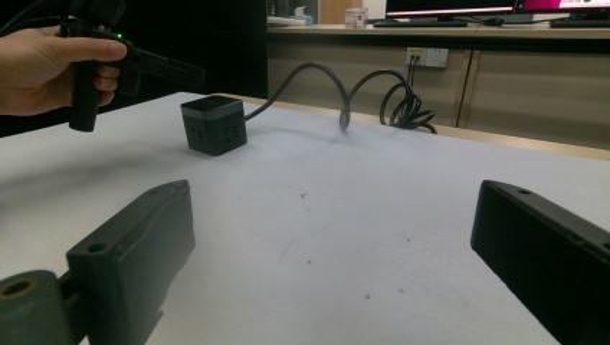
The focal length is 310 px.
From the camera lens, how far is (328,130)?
0.444m

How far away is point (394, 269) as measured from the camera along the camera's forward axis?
0.207m

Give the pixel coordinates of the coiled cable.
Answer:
[403,108]

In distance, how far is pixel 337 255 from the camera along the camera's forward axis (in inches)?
8.71

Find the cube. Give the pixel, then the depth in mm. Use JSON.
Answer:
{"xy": [213, 125], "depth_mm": 360}

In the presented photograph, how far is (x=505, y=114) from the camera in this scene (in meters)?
1.309

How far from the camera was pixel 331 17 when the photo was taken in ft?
6.630

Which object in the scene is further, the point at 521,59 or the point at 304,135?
the point at 521,59

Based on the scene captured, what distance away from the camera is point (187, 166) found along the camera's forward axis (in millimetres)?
355

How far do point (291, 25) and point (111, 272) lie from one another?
70.96 inches

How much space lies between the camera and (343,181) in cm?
31.4

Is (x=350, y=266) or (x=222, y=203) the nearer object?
(x=350, y=266)

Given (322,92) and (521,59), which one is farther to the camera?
(322,92)

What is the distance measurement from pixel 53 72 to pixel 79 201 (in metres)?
0.122

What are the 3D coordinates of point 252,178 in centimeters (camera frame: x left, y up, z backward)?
(5.4, -0.7, -32.3)

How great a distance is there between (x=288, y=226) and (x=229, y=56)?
47.72 inches

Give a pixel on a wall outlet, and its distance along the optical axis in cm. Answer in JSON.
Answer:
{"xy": [426, 56], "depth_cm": 135.0}

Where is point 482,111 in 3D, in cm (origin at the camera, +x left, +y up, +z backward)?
(-77.7, 26.5, -135.6)

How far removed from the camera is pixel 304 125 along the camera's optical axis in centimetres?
46.3

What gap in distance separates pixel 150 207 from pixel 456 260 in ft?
0.667
